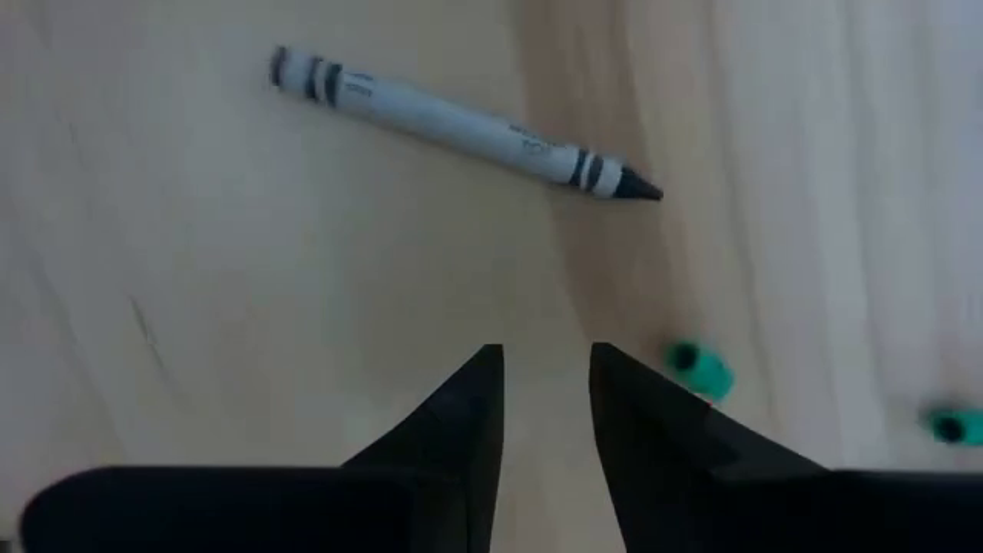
how far ahead along the gripper direction is the silvery grey crayon near (366, 97)
I need it in m. Number only.
Answer:
0.021
How far vertically does the silvery grey crayon near (366, 97) sit from the gripper's forward line, in the gripper's own frame? I need it in m.
Answer:
up 0.055
How should I move, left or right, to get my gripper in line with the silvery grey crayon near (366, 97)?
Answer:
left
